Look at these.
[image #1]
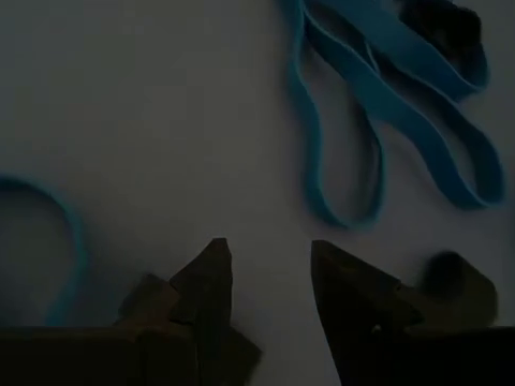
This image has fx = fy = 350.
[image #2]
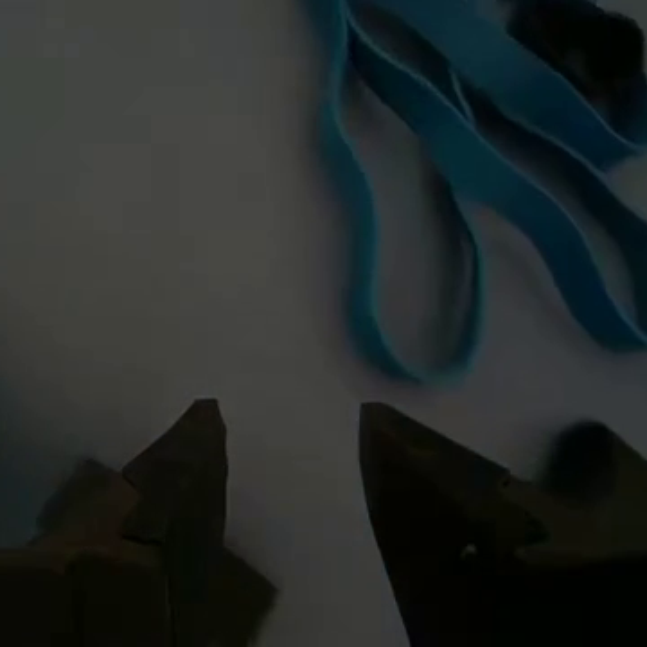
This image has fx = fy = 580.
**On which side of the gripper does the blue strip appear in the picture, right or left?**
right

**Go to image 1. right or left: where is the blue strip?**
right

